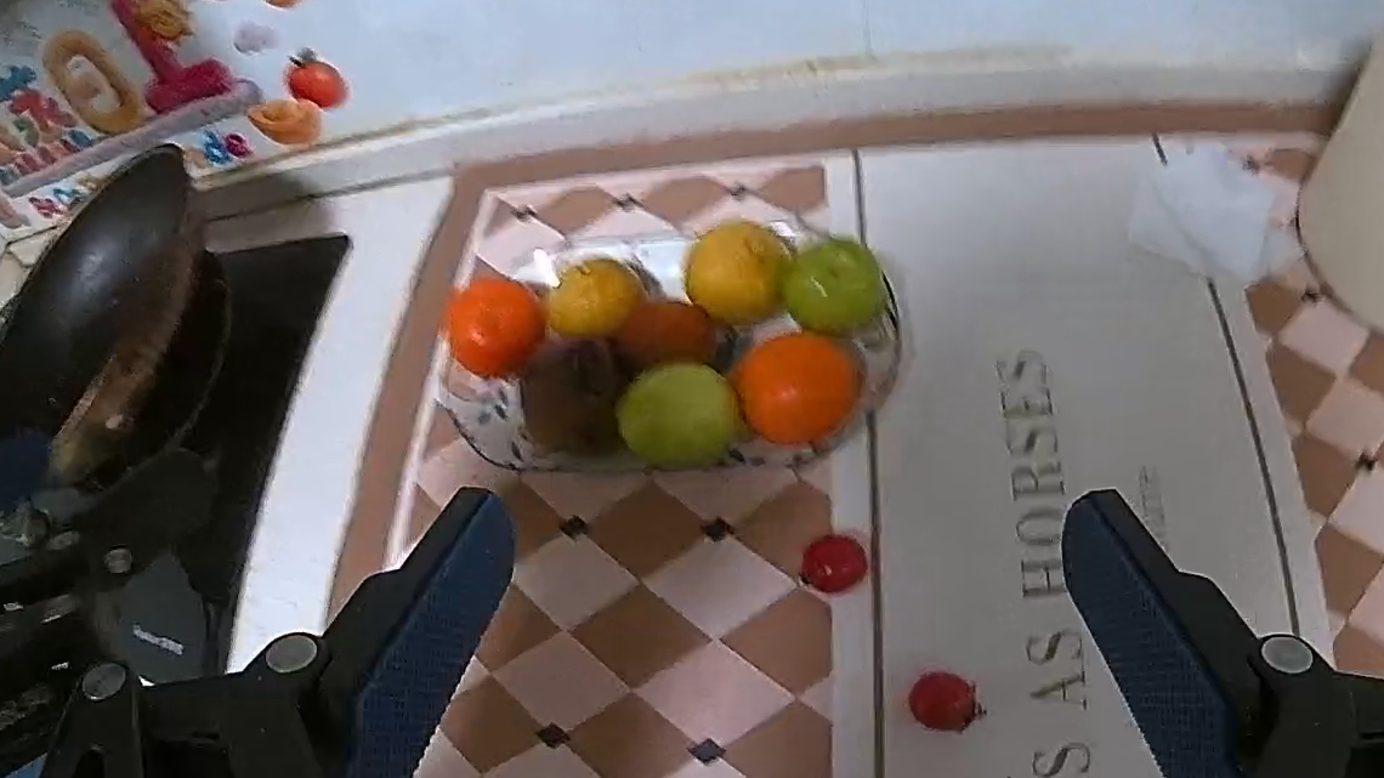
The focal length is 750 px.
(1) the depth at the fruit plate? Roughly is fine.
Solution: The camera is 0.44m from the fruit plate.
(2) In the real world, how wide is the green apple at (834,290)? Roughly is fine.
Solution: I'd say 0.05m.
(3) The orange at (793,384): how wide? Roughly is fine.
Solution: Somewhere near 0.06m.
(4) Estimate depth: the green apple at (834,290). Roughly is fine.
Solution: Close to 0.39m.
